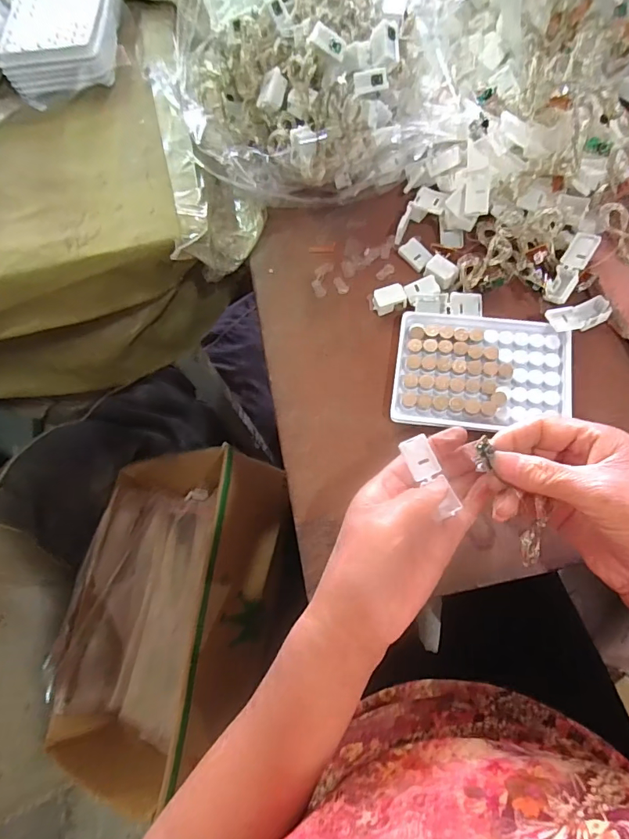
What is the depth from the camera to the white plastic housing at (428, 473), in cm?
29.7
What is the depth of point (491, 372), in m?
0.346
